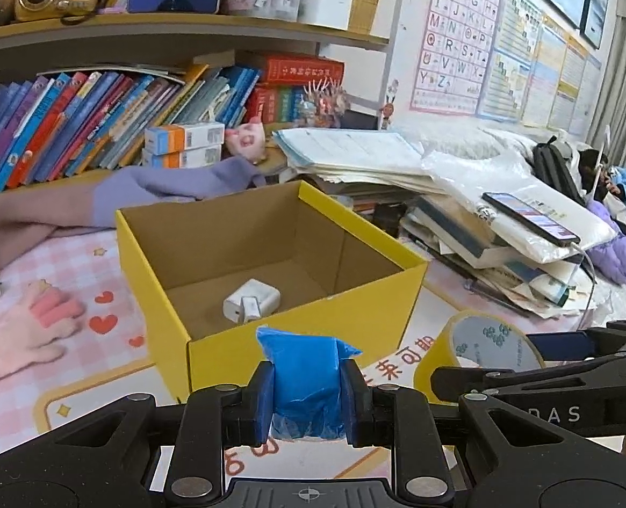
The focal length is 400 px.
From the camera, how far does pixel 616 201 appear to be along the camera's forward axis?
204.8 centimetres

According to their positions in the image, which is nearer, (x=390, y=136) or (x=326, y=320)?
(x=326, y=320)

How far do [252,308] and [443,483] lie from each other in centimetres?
36.6

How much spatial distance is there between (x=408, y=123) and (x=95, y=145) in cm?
111.9

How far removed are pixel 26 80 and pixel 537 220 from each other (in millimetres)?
841

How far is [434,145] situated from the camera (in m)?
1.204

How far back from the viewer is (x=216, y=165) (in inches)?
28.36

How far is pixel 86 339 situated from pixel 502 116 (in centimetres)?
201.7

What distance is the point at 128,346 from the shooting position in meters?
0.372

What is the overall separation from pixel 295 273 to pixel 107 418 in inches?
17.76

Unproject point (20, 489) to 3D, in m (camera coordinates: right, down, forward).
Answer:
(-0.051, 0.040, 0.047)

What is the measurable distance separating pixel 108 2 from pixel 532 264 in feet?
2.665

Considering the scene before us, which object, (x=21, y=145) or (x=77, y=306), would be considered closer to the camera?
(x=77, y=306)

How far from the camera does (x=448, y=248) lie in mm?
594

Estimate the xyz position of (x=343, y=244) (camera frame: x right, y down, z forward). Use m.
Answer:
(0.035, -0.011, 0.462)

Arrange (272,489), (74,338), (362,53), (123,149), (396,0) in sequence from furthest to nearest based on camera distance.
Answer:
1. (362,53)
2. (396,0)
3. (123,149)
4. (74,338)
5. (272,489)

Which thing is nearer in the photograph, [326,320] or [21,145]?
[326,320]

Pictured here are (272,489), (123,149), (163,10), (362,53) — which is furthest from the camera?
(362,53)

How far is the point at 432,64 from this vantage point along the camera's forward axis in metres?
1.338

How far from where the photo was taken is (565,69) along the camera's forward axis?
202.5 centimetres

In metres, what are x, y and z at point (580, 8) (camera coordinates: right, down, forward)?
(1.708, -1.606, 1.784)

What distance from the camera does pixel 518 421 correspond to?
79 millimetres

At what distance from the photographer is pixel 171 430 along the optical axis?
0.088m
